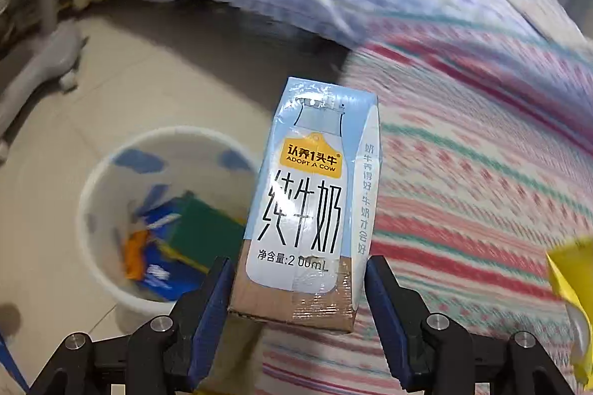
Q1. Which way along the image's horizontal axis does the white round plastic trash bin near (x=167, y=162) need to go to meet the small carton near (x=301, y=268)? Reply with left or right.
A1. right

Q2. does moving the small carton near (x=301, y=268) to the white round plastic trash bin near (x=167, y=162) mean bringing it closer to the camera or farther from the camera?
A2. farther

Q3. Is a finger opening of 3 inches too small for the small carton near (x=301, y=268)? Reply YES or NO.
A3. NO

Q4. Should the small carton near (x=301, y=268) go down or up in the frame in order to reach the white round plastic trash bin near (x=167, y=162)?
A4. up

